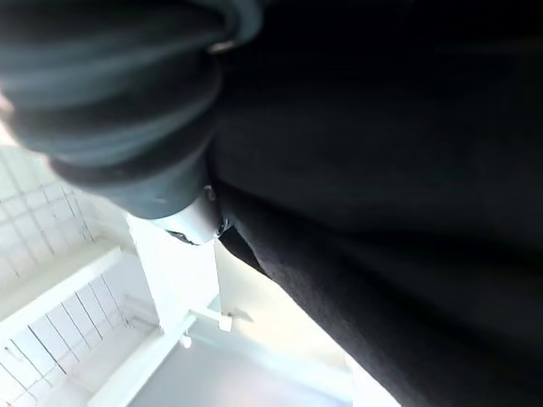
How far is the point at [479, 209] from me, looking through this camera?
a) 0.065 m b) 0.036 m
a) 0.065 m
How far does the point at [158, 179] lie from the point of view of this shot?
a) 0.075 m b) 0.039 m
a) 0.075 m
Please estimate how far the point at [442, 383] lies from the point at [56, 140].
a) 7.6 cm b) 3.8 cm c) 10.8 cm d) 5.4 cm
c) 10.8 cm
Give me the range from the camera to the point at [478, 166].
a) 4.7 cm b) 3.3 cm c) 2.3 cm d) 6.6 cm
d) 6.6 cm
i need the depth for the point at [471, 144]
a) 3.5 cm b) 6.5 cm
b) 6.5 cm
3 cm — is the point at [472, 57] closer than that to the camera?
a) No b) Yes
a) No
